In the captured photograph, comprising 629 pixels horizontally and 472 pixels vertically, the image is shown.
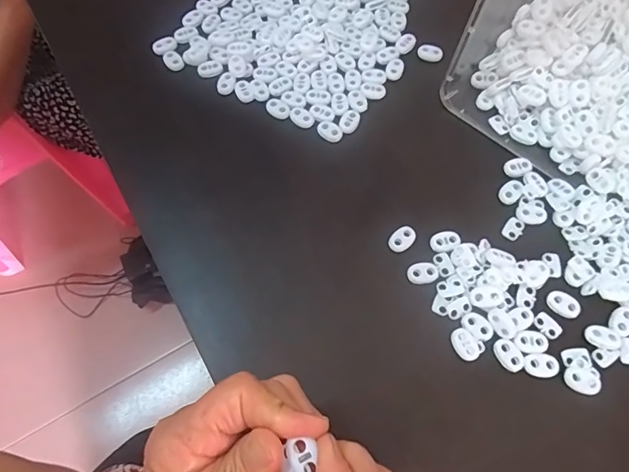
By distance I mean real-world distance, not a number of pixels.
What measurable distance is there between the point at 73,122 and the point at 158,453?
0.79 meters

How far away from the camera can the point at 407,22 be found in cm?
43.5

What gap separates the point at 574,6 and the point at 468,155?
0.14 metres

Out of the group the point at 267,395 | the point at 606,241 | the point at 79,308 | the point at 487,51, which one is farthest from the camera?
the point at 79,308

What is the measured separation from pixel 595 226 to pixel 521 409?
0.15 meters

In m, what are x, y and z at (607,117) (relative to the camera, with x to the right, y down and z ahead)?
(0.228, -0.092, 0.351)

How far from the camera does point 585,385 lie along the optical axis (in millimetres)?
300

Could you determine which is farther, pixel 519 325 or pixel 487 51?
pixel 487 51

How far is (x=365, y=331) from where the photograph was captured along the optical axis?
0.32 meters

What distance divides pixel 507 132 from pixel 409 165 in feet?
0.29

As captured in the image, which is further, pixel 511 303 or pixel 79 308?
pixel 79 308

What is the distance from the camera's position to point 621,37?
34.9 centimetres

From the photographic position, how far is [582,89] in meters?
0.36

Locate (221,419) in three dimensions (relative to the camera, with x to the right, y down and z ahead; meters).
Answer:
(-0.043, 0.083, 0.206)

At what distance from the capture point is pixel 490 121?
38.4cm

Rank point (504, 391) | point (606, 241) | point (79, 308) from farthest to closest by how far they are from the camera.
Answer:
point (79, 308) → point (606, 241) → point (504, 391)

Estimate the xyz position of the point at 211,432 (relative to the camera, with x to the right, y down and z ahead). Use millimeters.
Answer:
(-46, 88, 204)

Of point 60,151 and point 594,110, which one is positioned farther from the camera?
point 60,151

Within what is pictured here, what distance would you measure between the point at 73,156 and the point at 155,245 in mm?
709

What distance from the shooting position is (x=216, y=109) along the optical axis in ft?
1.33

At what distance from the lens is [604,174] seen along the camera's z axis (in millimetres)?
349

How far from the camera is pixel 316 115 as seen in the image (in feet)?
1.28

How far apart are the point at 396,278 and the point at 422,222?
49 millimetres
